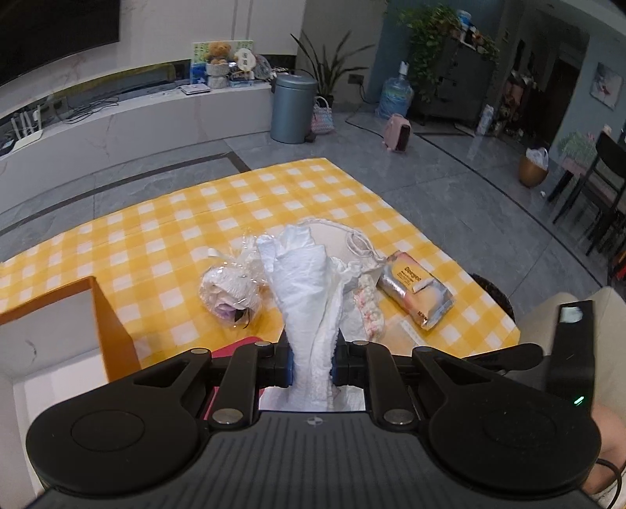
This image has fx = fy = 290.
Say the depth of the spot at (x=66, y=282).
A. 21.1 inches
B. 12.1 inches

B

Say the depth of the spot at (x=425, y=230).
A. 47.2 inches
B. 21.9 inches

A

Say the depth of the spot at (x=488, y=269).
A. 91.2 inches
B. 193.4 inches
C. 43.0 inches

C

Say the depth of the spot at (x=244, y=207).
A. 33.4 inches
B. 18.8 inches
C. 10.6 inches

B

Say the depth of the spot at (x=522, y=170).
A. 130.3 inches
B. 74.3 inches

B

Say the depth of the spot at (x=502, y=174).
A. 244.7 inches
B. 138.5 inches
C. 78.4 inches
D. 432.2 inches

C

